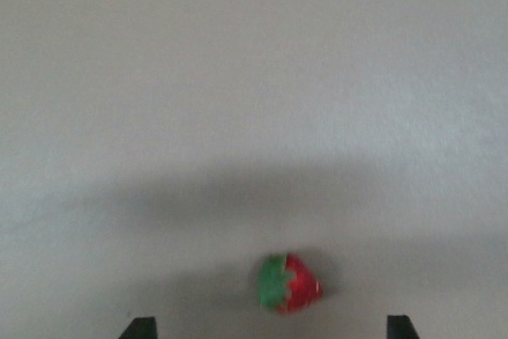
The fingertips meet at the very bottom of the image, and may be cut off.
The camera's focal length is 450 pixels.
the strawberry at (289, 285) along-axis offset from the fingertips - 83 mm
